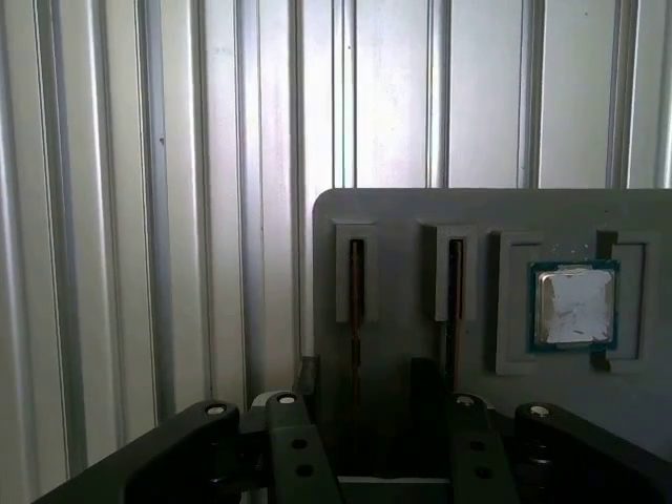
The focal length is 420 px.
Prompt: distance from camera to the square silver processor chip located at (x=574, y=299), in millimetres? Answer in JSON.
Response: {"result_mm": 161}

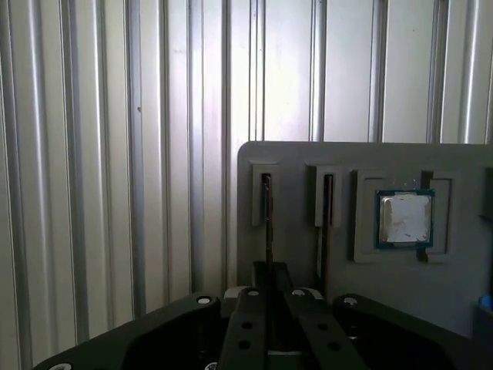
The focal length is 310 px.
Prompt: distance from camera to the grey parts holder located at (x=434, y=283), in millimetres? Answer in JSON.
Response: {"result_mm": 200}

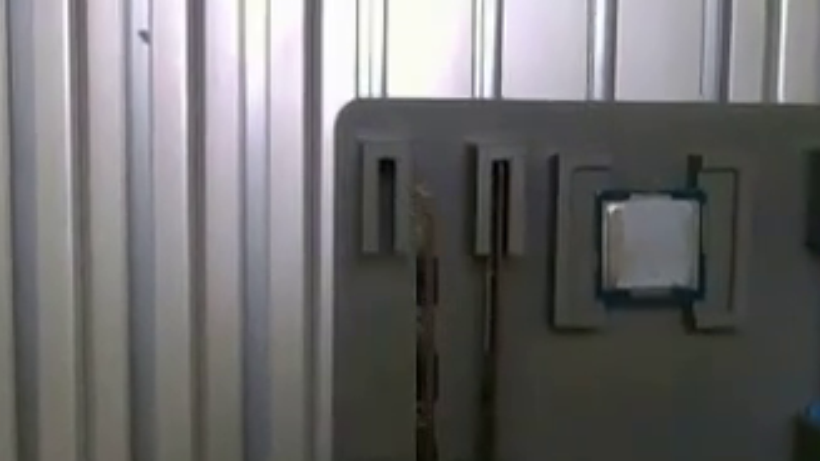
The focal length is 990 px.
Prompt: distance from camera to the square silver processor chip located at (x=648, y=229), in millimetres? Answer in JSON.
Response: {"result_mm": 321}

